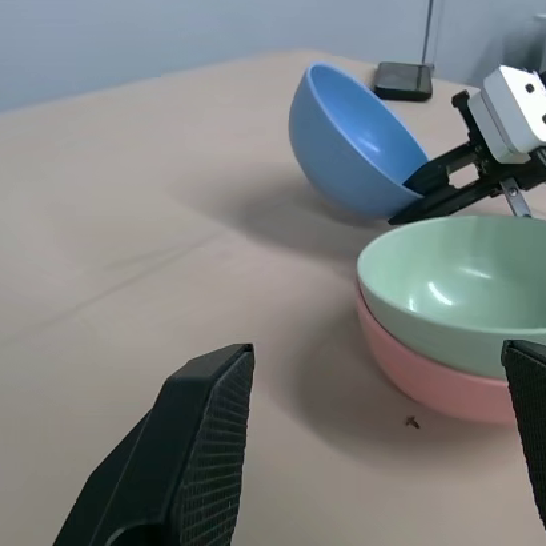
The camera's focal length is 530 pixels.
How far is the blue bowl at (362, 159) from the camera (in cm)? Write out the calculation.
Real size ≈ 10.7 cm
Endpoints: (295, 92), (408, 204)
Size in the image = √((408 - 295)² + (204 - 92)²) = 159 px
Depth = focal length × real size / size in the image = 530 × 10.7 / 159 = 35.7 cm
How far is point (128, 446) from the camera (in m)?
0.067
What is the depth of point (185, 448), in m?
0.065
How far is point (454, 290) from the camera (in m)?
0.327
